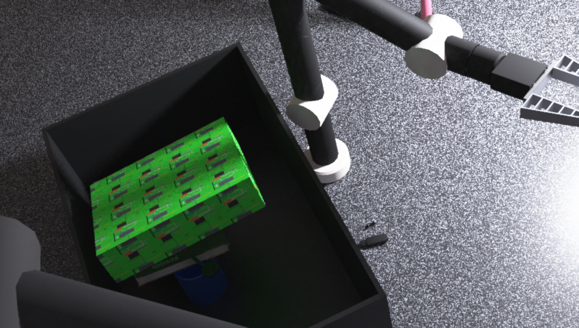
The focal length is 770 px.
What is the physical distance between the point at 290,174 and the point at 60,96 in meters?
0.616

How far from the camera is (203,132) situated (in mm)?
1325

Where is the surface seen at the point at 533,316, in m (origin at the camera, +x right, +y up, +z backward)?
(0.400, -0.249, -1.267)

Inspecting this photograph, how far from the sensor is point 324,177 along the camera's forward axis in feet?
4.857

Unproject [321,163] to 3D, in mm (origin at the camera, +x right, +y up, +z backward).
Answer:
(61, 1, -1478)

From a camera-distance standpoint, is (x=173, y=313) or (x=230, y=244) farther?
(x=230, y=244)

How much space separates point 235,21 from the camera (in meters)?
1.824

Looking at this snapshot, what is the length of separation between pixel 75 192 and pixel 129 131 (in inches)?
6.36

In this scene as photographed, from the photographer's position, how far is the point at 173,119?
1.525 metres

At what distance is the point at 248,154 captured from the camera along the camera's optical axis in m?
1.574

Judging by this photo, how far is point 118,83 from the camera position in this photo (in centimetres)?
177.3

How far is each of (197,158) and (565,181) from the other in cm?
66.7

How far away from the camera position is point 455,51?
1.159 metres

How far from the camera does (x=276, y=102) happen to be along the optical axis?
1648 mm

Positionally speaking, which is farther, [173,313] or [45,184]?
[45,184]

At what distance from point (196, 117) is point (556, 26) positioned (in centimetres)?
77.6

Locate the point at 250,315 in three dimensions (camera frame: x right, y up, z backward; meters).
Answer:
(-0.068, -0.266, -1.360)

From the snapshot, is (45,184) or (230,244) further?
(45,184)

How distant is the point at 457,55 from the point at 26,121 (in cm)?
104.1

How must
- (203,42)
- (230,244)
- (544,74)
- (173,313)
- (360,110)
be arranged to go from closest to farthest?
1. (173,313)
2. (544,74)
3. (230,244)
4. (360,110)
5. (203,42)

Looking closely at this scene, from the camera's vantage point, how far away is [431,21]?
1.194 m

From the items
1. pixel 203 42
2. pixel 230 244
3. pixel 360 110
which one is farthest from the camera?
pixel 203 42

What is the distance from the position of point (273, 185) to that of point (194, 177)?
31.4 cm
